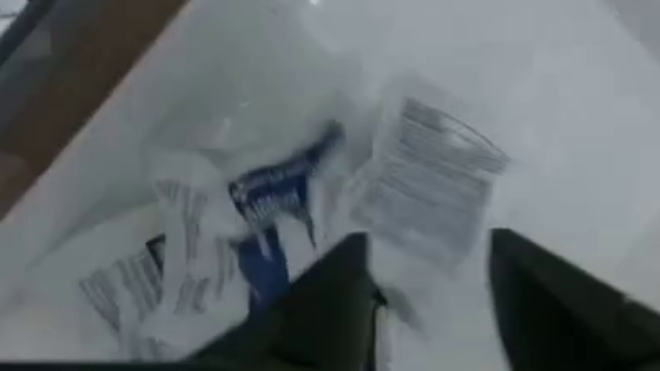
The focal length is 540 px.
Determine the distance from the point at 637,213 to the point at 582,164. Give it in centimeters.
2.3cm.

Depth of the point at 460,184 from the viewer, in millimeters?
144mm.

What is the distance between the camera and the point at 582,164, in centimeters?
14.4cm.

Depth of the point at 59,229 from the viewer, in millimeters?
139mm.

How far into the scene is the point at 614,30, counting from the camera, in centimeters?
13.7cm.

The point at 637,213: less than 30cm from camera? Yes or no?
Yes.

